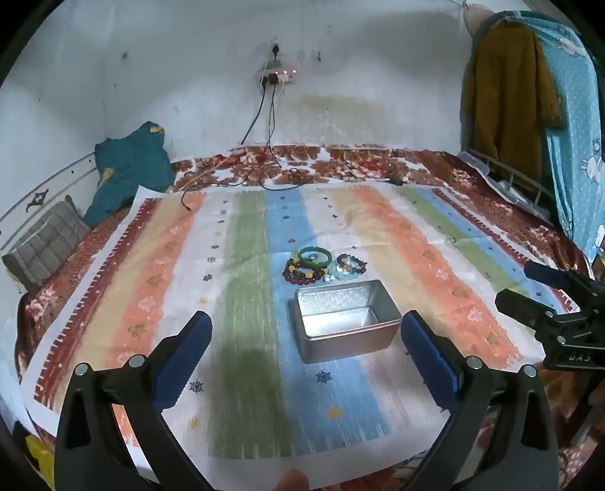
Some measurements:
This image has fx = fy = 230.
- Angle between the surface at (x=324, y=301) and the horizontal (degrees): 83
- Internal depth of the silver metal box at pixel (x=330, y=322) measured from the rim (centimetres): 6.3
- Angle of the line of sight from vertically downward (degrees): 55
